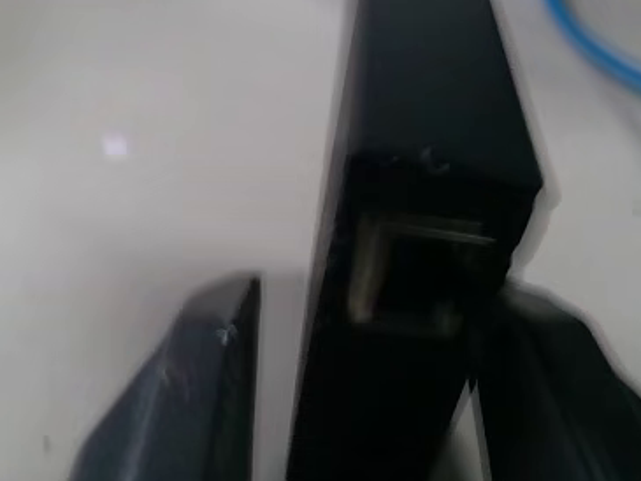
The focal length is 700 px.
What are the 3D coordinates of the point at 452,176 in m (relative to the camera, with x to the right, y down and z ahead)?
(0.014, -0.007, 0.072)

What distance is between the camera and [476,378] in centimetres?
9.1

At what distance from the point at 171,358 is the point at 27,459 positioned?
0.033 metres

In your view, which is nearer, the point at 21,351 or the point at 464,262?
the point at 464,262

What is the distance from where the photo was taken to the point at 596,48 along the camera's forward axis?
0.659 ft

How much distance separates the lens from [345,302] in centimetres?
8.0

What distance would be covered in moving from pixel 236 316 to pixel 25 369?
3.9 cm

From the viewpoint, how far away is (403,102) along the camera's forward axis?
79 millimetres

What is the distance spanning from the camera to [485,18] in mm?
99

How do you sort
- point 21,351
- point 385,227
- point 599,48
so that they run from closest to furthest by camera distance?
point 385,227, point 21,351, point 599,48

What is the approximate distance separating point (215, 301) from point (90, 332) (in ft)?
0.089

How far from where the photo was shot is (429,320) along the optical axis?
3.19 inches

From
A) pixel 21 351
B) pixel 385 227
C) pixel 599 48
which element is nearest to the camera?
pixel 385 227

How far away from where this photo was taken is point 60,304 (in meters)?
0.112

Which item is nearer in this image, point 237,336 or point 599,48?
point 237,336

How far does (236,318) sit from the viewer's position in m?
0.086

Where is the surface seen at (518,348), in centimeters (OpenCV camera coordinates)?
(2.3, 1.3, 8.2)

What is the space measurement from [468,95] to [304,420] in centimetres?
4.7

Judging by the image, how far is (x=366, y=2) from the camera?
0.098 meters

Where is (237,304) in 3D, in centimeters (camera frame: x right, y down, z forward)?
(-1.1, 0.8, 9.0)

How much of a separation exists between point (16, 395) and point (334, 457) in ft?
0.155
